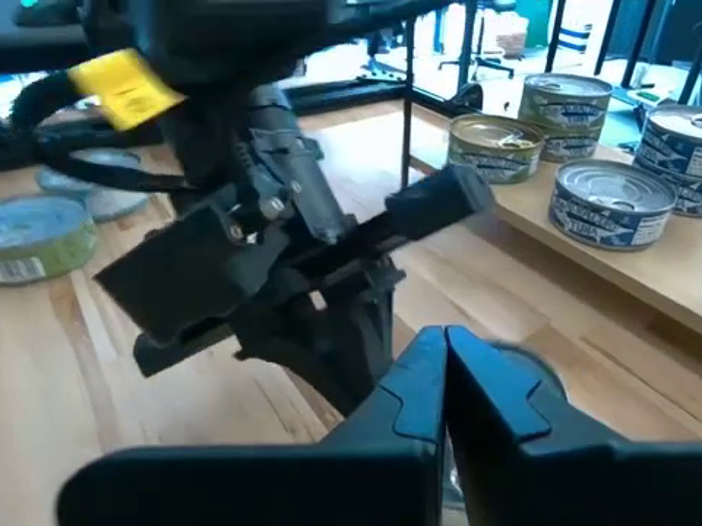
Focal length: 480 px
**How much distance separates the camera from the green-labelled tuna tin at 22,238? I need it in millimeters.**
Approximately 334 mm.

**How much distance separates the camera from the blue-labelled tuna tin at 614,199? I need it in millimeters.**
Approximately 335 mm.

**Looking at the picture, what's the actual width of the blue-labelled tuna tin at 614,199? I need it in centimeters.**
Approximately 7.7 cm.

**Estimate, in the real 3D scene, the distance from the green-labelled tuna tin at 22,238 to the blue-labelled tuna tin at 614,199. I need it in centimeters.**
Approximately 41.9 cm.

